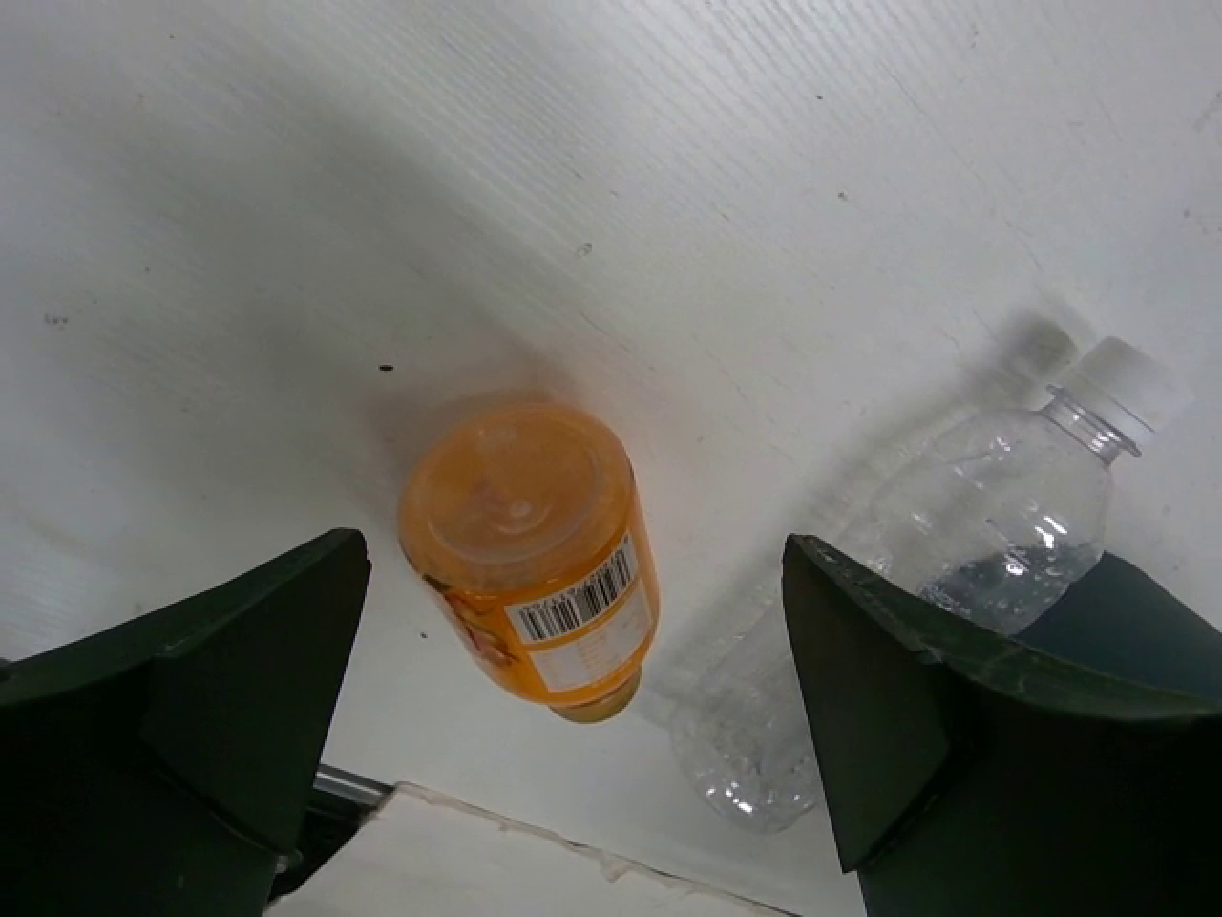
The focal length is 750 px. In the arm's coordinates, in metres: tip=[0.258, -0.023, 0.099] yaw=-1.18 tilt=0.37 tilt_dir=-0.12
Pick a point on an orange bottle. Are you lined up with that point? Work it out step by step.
Orange bottle: at (520, 511)
Spot straight below the gripper: (524, 360)
Gap right in the image ≈ -0.007 m
Gap up in the image ≈ -0.017 m
Image right, in the arm's axes = (cos(yaw), sin(yaw)) = (cos(-1.18), sin(-1.18)) = (0.381, -0.925)
Image up, in the arm's axes = (-sin(yaw), cos(yaw)) = (0.925, 0.381)
Move = gap right · image right + gap up · image up = -0.007 · (0.381, -0.925) + (-0.017) · (0.925, 0.381) = (-0.018, 0.000) m
Target = tip + move = (0.258, -0.023) + (-0.018, 0.000) = (0.240, -0.023) m
Distance to move = √((-0.018)² + 0.000²) = 0.018 m
Lined up (within 0.02 m)? 0.018 < 0.02, so yes
